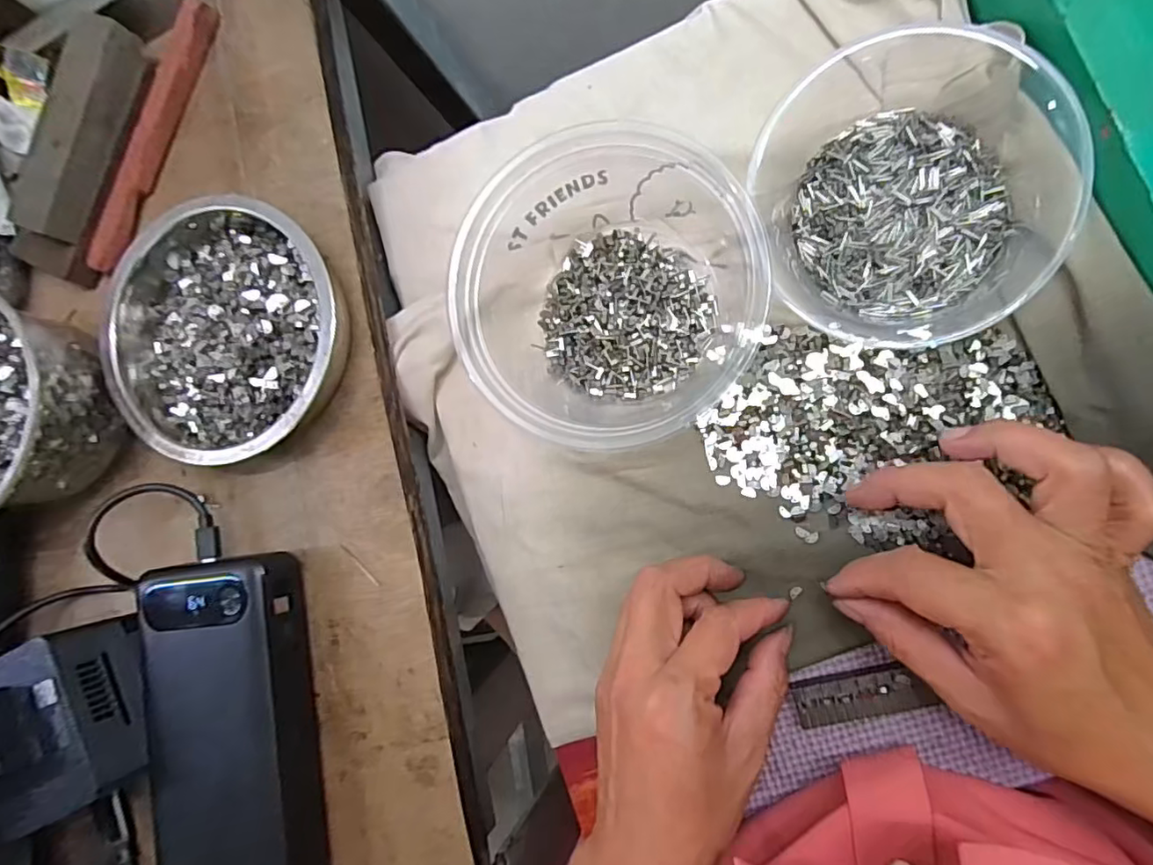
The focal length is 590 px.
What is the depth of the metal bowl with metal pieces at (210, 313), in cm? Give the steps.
Opposite edges: (220, 196), (220, 467)
Real size ~ 13.0 cm
Size in the image = 467 - 196 = 271 px
Depth = focal length * real size / size in the image = 590 * 13.0 / 271 = 28.3 cm
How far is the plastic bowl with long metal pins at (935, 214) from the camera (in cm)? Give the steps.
Opposite edges: (746, 181), (1094, 181)
Real size ~ 15.4 cm
Size in the image = 1094 - 746 = 348 px
Depth = focal length * real size / size in the image = 590 * 15.4 / 348 = 26.1 cm
